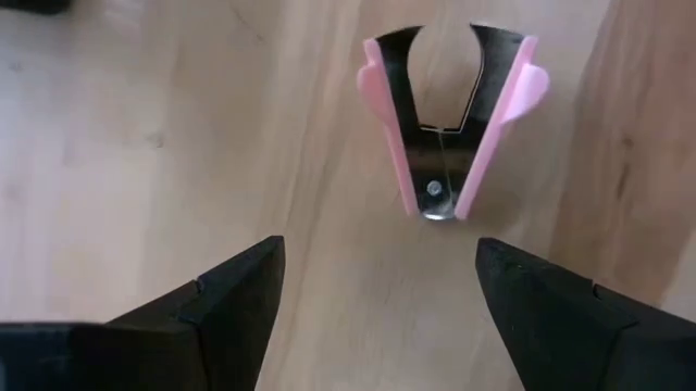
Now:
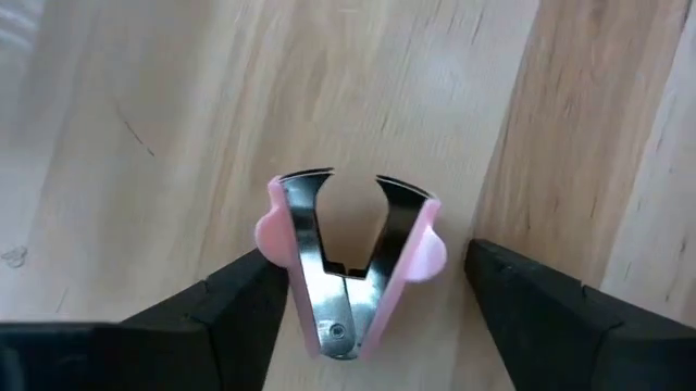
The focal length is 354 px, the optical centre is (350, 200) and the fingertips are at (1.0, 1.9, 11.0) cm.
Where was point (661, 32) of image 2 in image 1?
out of view
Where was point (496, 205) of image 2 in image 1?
[610, 60]
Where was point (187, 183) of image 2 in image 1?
[294, 58]
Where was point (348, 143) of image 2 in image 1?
[447, 7]
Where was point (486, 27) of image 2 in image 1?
out of view
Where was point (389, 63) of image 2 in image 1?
out of view
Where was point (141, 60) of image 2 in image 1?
out of view
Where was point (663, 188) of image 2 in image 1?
out of view
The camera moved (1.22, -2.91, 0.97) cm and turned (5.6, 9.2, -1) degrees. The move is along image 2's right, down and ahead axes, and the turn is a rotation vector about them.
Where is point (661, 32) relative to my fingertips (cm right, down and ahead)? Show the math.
In image 1: out of view, so can't triangulate
Estimated depth ~ 9.5 cm
Right of the camera = (x - centre x) * depth / focal length = (661 - 350) * 9.5 / 354 = 8.3 cm
Down from the camera = (y - centre y) * depth / focal length = (32 - 200) * 9.5 / 354 = -4.5 cm
From the fingertips = (right, down, depth) - fingertips = (8.3, -4.5, 9.5) - (1.0, 1.9, 11.0) = (7.3, -6.4, -1.5) cm
Between the fingers? no
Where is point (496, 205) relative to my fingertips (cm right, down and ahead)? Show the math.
In image 1: (610, 60)
Lens distortion: small
Without the rotation = (610, 60) rotated by (-5.6, -9.2, 1) degrees = (527, 113)
Shift in y = 113 - 205 = -92 px
Pixels from centre = 113 - 200 = -87 px
Depth = (focal length * move down - pixels from centre * move ahead) / shift = (354 * (-2.91) - (-87) * 0.97) / (-92) = (-1030.14 - (-84.39)) / (-92) = -945.75 / (-92) = 10.3 cm
Right of the camera = (x - centre x) * depth / focal length = (496 - 350) * 10.3 / 354 = 4.2 cm
Down from the camera = (y - centre y) * depth / focal length = (205 - 200) * 10.3 / 354 = 0.1 cm
From the fingertips = (right, down, depth) - fingertips = (4.2, 0.1, 10.3) - (1.0, 1.9, 11.0) = (3.2, -1.8, -0.7) cm
Between the fingers? no
